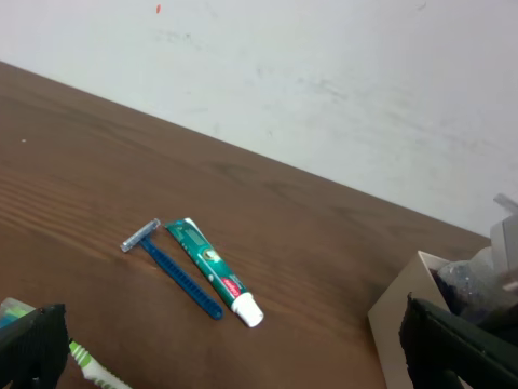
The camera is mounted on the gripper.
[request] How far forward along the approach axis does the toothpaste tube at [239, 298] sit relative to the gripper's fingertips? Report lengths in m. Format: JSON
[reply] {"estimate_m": 0.164}
